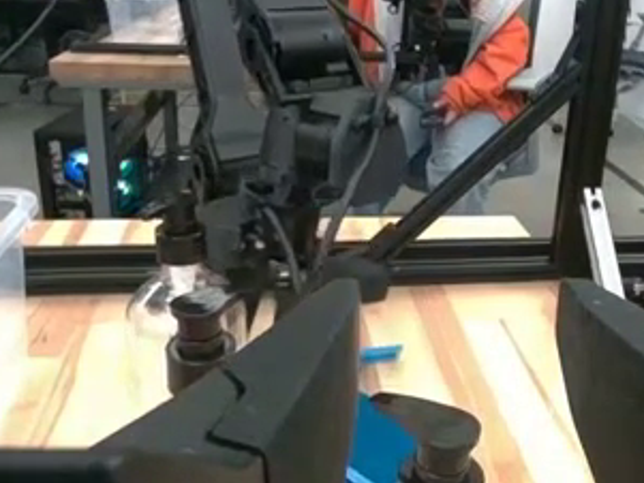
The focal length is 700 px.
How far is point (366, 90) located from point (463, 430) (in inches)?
11.50

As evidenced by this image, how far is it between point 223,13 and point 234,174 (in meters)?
0.142

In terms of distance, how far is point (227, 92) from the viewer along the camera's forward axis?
619mm

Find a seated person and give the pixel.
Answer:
(486, 80)

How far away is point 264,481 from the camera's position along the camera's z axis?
0.059 metres

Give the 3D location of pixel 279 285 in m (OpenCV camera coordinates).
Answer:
(-0.031, 0.034, 0.554)

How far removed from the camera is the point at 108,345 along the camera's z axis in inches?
25.16

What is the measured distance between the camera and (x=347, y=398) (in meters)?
0.093

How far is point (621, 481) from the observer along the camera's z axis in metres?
0.082

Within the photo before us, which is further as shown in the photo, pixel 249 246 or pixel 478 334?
pixel 478 334

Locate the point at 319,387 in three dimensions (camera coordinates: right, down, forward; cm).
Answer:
(0.0, 1.6, 7.7)

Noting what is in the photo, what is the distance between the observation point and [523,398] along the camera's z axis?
1.822 feet

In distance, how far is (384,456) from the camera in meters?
0.476

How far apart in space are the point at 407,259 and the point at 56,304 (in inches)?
13.89

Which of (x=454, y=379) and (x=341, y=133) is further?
(x=454, y=379)

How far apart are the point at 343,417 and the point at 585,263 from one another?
0.693m

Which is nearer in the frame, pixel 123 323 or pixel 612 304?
pixel 612 304

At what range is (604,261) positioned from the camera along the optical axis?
673 mm
